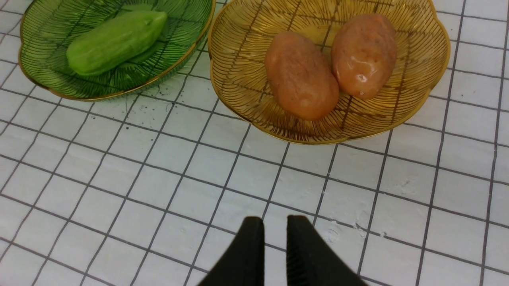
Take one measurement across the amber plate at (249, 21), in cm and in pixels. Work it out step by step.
Actual size ~ 23.6 cm
Edges: (210, 72), (443, 72)
Size in the image = 443 - 210 = 233 px
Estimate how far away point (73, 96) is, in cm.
41.9
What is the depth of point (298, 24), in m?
0.450
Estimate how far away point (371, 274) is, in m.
0.317
